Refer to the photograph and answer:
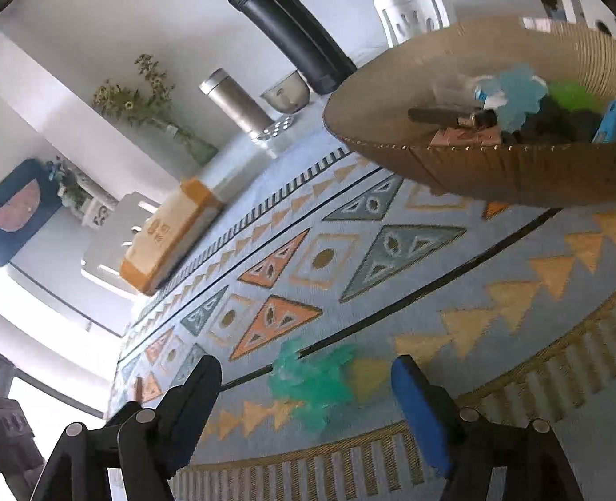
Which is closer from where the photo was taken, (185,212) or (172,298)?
(172,298)

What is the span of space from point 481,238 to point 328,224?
0.119 m

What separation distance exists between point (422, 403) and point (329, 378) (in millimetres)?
71

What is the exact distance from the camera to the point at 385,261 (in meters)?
0.160

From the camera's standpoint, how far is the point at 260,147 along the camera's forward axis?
1.752ft

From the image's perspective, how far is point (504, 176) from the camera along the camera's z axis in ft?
0.231

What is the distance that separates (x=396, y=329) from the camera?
0.419 ft

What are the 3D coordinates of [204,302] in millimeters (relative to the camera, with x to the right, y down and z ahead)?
(-110, 53, 272)

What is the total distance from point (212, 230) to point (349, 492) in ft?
1.202

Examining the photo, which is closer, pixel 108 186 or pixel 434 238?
pixel 434 238

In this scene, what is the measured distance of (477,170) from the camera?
0.075 m

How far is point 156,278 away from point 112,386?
0.678 feet

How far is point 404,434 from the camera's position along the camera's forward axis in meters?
0.091

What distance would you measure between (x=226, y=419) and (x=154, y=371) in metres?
0.164

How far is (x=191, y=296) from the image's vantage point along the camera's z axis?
0.992 ft

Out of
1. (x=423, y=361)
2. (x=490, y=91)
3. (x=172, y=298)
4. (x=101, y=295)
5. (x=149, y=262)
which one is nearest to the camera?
(x=423, y=361)

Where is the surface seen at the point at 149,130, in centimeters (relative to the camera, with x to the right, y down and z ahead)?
(-56.7, -45.9, 81.5)

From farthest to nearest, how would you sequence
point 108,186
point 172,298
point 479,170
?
point 108,186
point 172,298
point 479,170

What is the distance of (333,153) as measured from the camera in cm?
29.6

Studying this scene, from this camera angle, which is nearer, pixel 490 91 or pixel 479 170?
pixel 479 170

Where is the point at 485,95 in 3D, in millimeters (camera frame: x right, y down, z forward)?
(119, -111, 136)

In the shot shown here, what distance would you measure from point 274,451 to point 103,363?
1312mm

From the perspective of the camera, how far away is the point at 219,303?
0.251 metres
